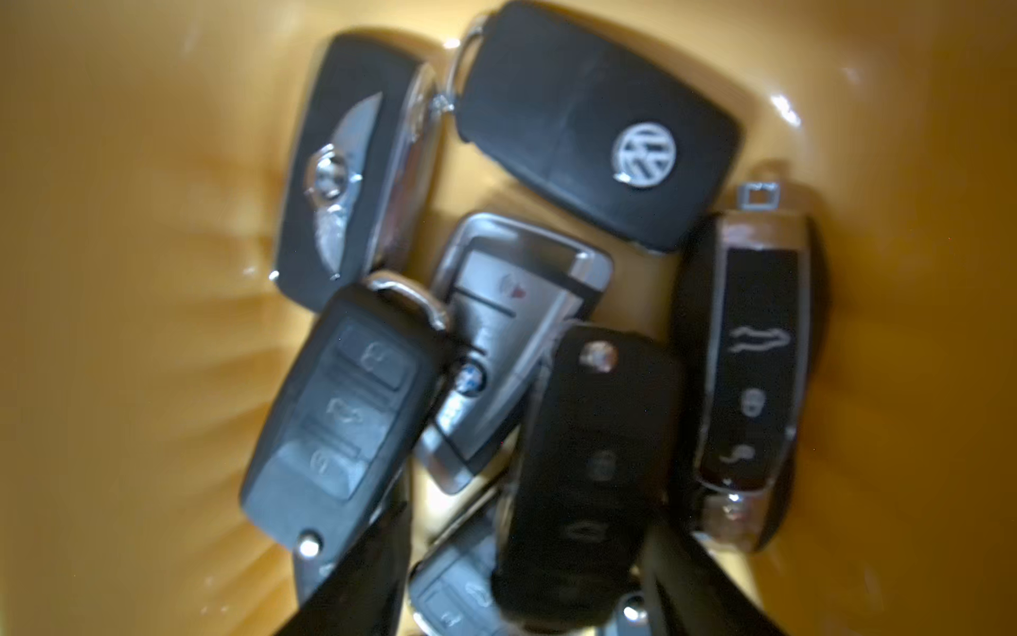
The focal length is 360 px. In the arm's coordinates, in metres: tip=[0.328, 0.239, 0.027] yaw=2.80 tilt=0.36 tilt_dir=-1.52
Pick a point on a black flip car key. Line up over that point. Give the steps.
Black flip car key: at (595, 440)
Going straight down, the gripper lands at: (517, 517)
Offset right in the image ≈ 0.019 m
Offset up in the image ≈ 0.027 m
Image right, in the arm's axes = (cos(yaw), sin(yaw)) = (cos(2.80), sin(2.80)) = (-0.942, 0.335)
Image up, in the arm's axes = (-sin(yaw), cos(yaw)) = (-0.335, -0.942)
Move = offset right × image right + offset up × image up = 0.019 × (-0.942, 0.335) + 0.027 × (-0.335, -0.942) = (-0.027, -0.019) m
New position = tip + move = (0.328, 0.239) + (-0.027, -0.019) = (0.301, 0.220) m
Distance to move = √((-0.027)² + (-0.019)²) = 0.033 m
Lined up already (within 0.02 m)? 0.033 ≥ 0.02, so no
